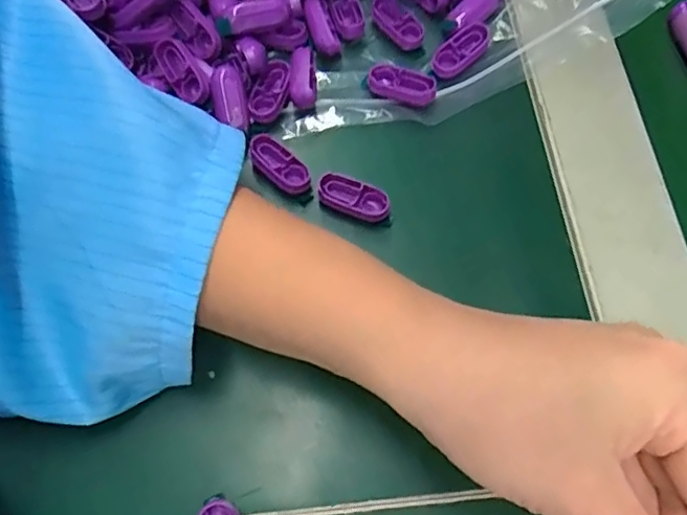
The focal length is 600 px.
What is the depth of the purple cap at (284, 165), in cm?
27.6
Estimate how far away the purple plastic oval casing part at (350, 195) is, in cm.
26.7
